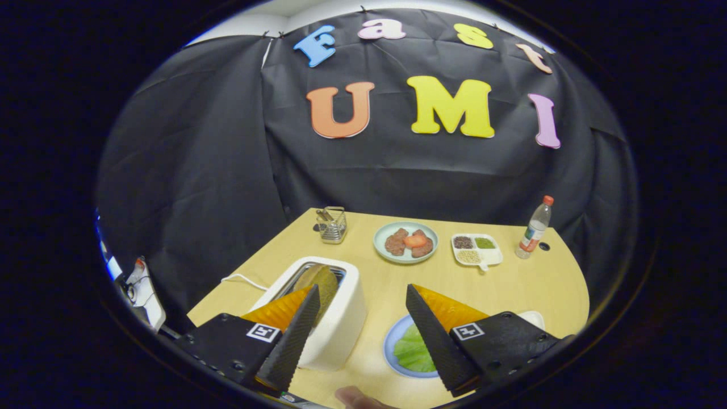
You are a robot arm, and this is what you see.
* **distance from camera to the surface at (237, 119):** 60 centimeters.
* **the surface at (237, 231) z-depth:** 73 centimeters.
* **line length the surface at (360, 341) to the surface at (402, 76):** 100 centimeters.
